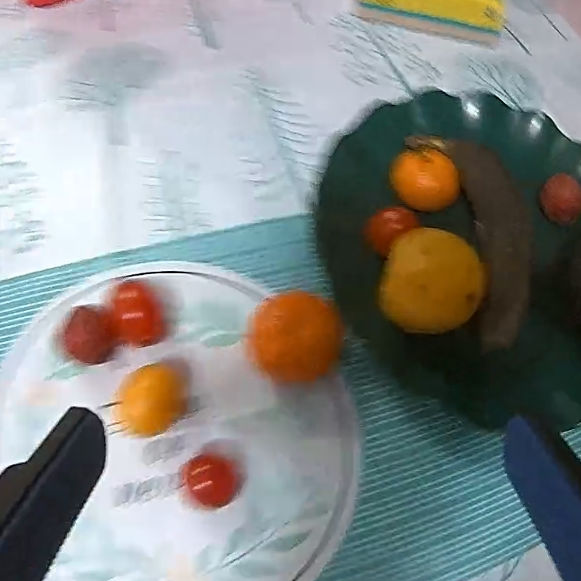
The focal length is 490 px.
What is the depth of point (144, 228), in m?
0.285
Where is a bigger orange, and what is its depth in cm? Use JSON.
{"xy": [296, 336], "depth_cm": 22.4}
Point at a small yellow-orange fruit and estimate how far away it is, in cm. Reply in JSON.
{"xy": [151, 399], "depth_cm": 21.3}
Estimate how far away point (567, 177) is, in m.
0.287
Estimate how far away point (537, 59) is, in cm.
40.6
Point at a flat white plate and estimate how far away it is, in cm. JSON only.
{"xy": [287, 567], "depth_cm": 20.4}
